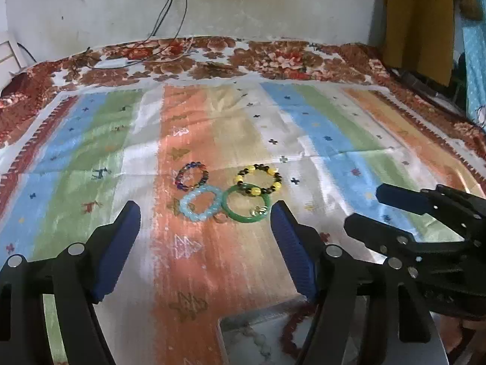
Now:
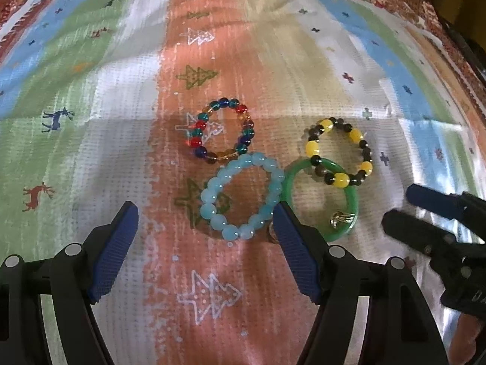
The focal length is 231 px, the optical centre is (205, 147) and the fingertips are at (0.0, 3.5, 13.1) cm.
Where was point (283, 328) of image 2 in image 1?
[227, 264]
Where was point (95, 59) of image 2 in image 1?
[120, 144]
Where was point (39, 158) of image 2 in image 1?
[91, 190]
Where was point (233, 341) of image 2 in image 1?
[197, 270]
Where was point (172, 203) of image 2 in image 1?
[166, 206]
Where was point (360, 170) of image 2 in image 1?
[271, 186]
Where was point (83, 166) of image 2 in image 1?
[119, 193]
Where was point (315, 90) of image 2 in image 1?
[246, 152]
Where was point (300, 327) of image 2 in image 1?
[238, 265]
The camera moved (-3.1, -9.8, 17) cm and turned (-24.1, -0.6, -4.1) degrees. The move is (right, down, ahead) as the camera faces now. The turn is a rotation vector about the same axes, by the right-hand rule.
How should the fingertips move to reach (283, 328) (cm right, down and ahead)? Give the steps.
Match in image 1: (227, 264)
Lens distortion: too large to triangulate
Estimated depth ~ 11.6 cm
Right of the camera ~ 5.5 cm
Down from the camera ~ 12.6 cm
From the fingertips = (right, down, depth) - fingertips = (5.5, 12.6, 11.6) - (0.0, 3.5, 13.1) = (5.5, 9.1, -1.5) cm
Would the fingertips close on that exact spot? no
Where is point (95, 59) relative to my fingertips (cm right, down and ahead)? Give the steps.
Match in image 1: (120, 144)
Lens distortion: too large to triangulate
Estimated depth ~ 24.3 cm
Right of the camera ~ -13.3 cm
Down from the camera ~ -10.7 cm
From the fingertips = (right, down, depth) - fingertips = (-13.3, -10.7, 24.3) - (0.0, 3.5, 13.1) = (-13.3, -14.2, 11.2) cm
Would the fingertips close on that exact spot? no
